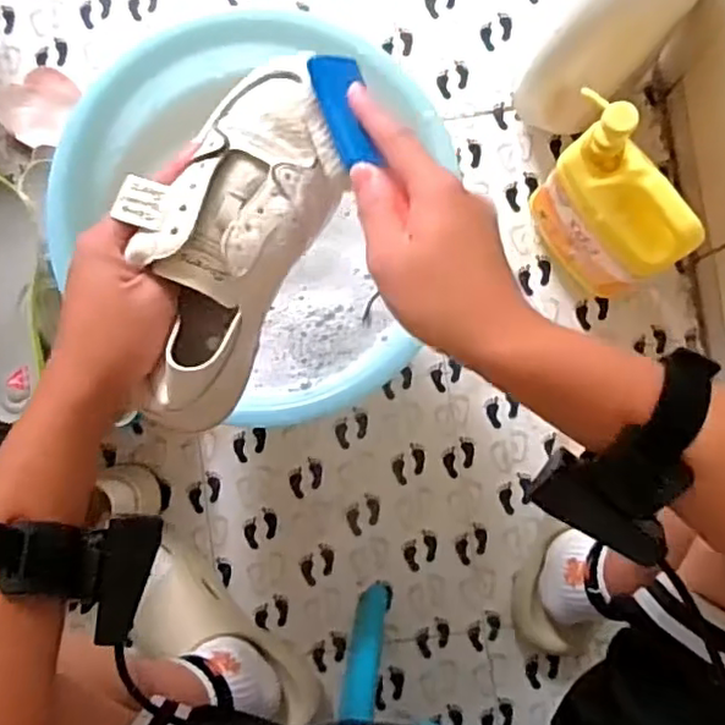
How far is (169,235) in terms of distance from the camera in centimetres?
40.0

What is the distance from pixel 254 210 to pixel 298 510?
0.51 m

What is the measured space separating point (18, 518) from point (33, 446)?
0.04 metres

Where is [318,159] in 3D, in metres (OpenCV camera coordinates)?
(-0.026, -0.120, 0.418)

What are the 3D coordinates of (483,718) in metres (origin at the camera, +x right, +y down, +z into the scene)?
(0.139, 0.409, 0.806)

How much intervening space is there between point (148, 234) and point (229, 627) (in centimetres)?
51.8

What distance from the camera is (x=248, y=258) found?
0.39m

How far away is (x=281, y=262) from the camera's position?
0.42 m

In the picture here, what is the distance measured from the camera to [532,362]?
1.109 ft

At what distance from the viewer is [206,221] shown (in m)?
0.41

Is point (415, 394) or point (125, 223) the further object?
point (415, 394)

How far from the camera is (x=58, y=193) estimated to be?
596 millimetres

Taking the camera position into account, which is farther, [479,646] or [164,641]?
[479,646]

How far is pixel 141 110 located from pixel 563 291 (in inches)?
20.07

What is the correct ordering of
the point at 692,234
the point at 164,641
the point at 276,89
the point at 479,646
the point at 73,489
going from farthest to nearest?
the point at 479,646, the point at 164,641, the point at 692,234, the point at 276,89, the point at 73,489

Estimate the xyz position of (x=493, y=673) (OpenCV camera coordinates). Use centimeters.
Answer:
(15.4, 36.5, 82.3)

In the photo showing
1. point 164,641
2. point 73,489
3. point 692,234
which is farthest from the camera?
point 164,641

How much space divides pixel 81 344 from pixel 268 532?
1.601 feet

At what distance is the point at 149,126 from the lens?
65.0 centimetres

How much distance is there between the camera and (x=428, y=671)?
2.689 ft

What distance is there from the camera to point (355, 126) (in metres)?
0.40

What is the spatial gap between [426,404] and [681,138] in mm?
436
